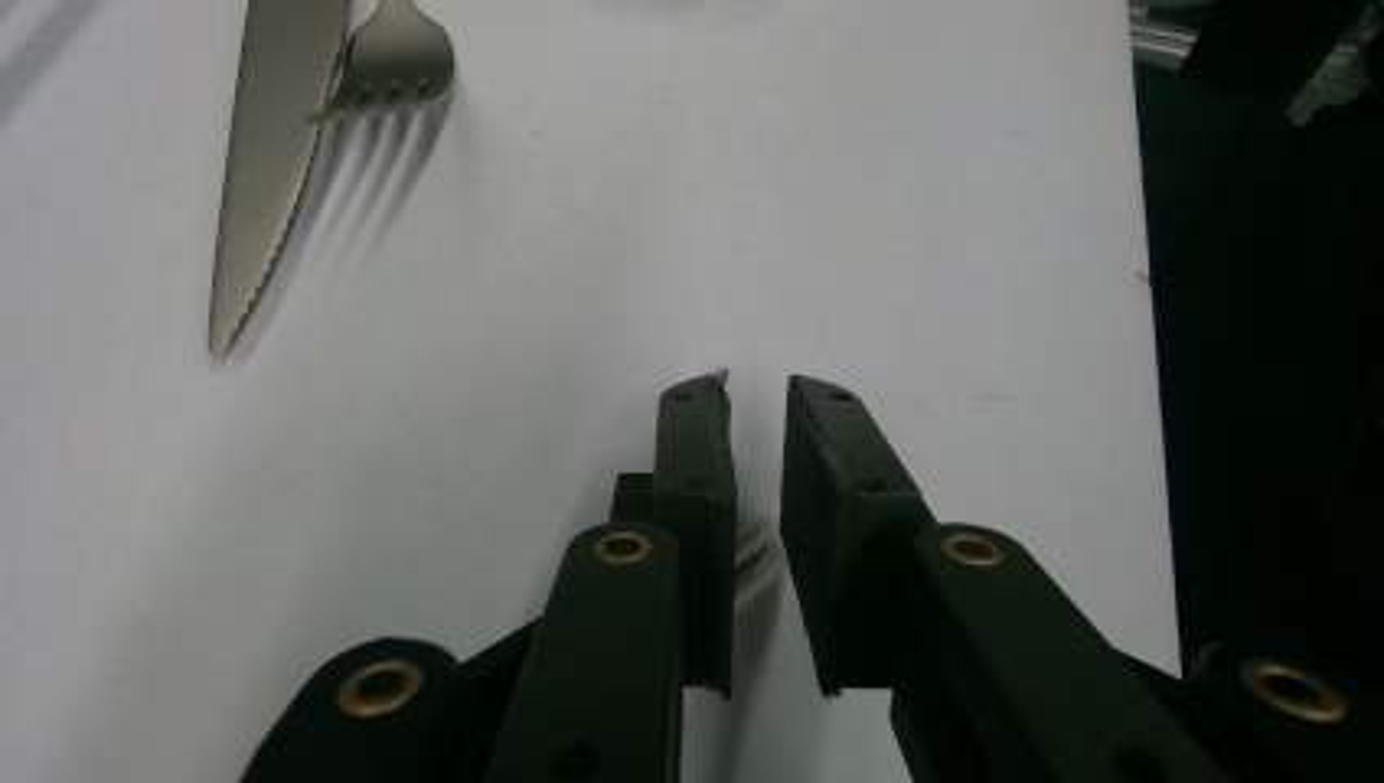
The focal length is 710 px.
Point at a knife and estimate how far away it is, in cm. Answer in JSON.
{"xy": [266, 187], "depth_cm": 13.9}
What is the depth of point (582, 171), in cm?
14.9
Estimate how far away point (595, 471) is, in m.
0.123
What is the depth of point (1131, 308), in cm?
14.3
